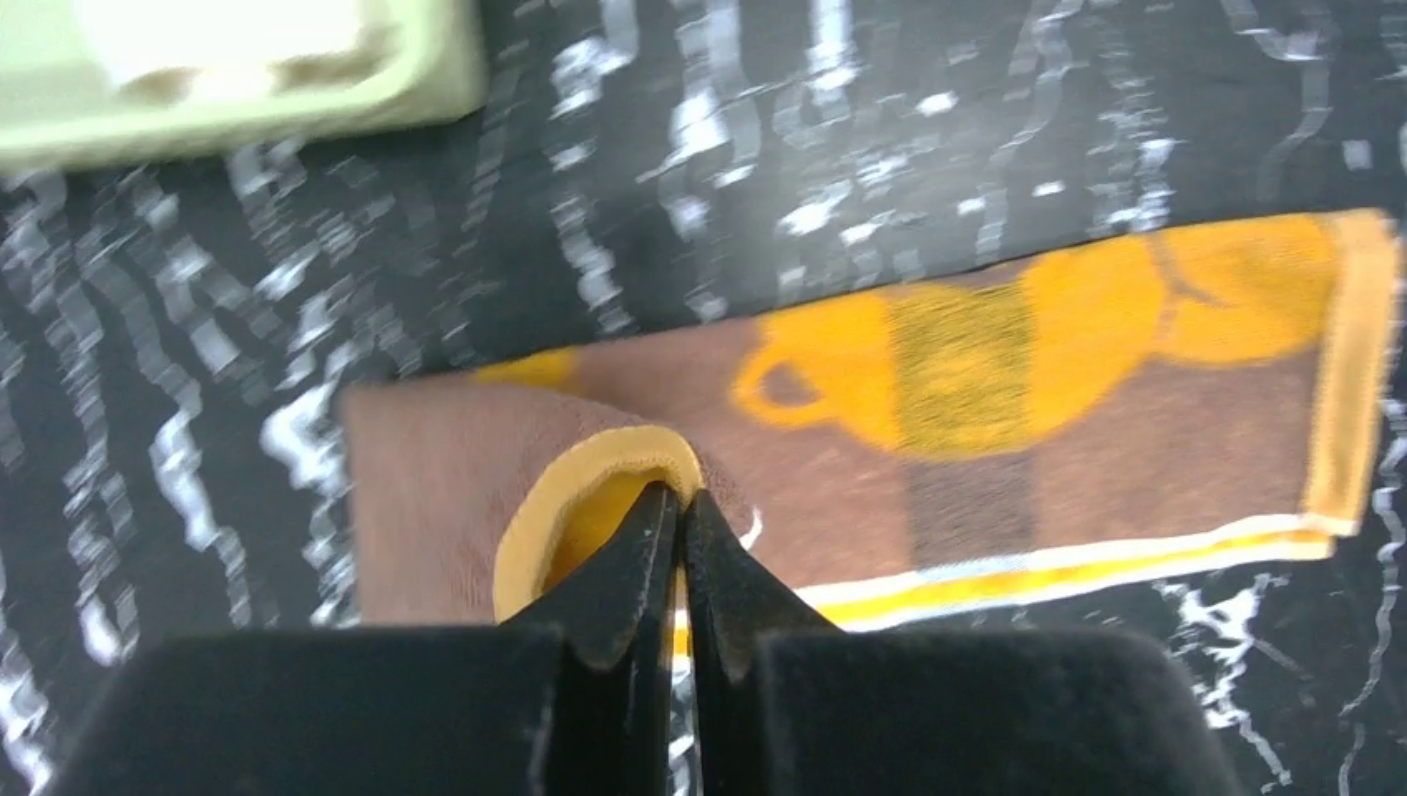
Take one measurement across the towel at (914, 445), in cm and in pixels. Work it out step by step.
Actual size: about 37.6 cm
Edge pixels: (356, 533), (1385, 371)
Apparent size = sqrt((1385 - 356)^2 + (533 - 371)^2) = 1042 px
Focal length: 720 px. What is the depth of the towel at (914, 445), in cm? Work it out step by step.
Depth = focal length * actual size / apparent size = 720 * 37.6 / 1042 = 26.0 cm
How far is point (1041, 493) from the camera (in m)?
0.263
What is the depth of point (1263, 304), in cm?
24.1
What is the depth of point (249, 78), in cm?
18.2
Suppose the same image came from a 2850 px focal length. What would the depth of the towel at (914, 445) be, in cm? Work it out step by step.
Depth = focal length * actual size / apparent size = 2850 * 37.6 / 1042 = 102.8 cm
